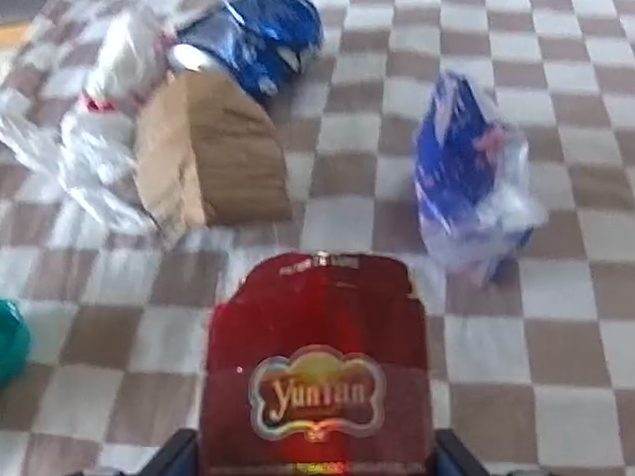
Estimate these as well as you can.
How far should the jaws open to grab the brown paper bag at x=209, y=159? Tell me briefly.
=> 7.4 cm or so.
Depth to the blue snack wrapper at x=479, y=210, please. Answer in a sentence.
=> I'd say 29.7 cm.
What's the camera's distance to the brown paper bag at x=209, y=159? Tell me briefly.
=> 32.6 cm.
